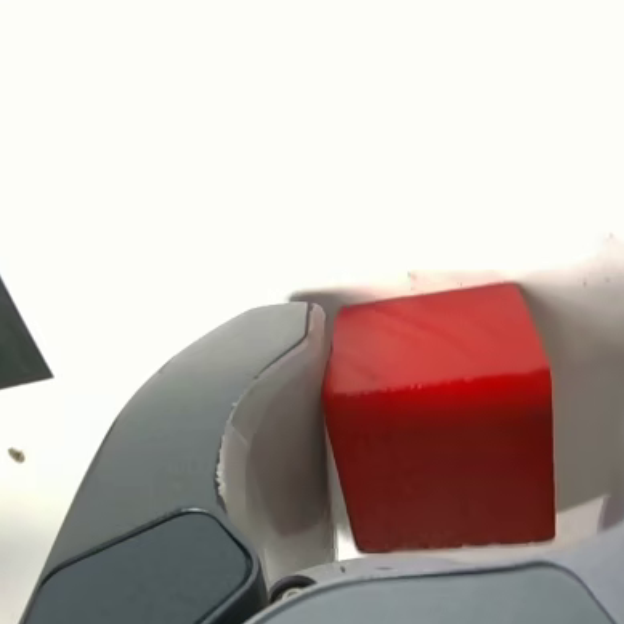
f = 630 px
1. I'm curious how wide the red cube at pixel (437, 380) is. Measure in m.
0.039 metres
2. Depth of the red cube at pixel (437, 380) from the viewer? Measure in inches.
Somewhere near 4.3 inches.
